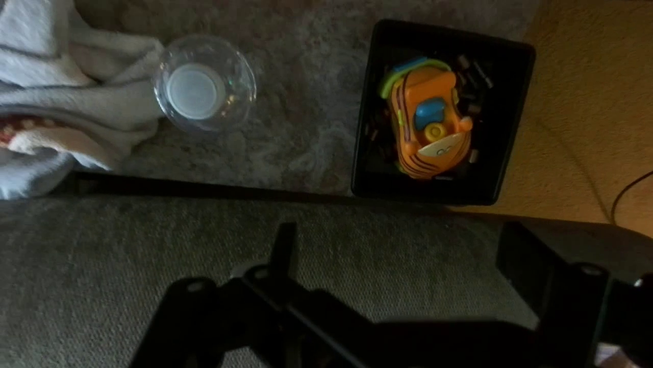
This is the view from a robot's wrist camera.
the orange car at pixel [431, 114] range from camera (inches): 14.2
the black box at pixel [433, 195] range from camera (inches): 16.4
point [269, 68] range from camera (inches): 15.0
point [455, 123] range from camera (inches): 14.3
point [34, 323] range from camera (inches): 10.4
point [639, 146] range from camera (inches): 45.8
